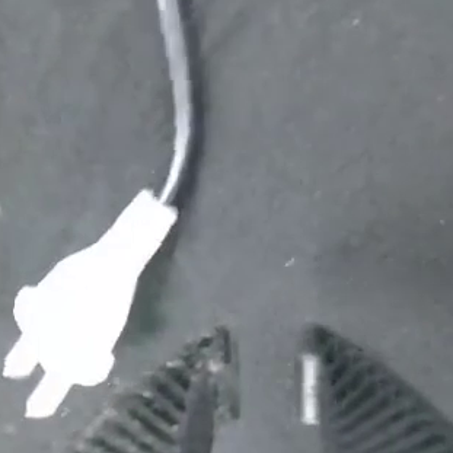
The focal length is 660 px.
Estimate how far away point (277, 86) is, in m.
0.12
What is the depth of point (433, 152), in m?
0.13
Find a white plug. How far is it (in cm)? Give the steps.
Position in the image: (69, 316)
Endpoints: (40, 282), (125, 320)
Size in pixels = sqrt((125 - 40)^2 + (320 - 282)^2) = 93 px
True size: about 2.0 cm
Depth = focal length * true size / size in pixels = 660 * 2.0 / 93 = 14.2 cm
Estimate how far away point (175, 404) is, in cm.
10.4
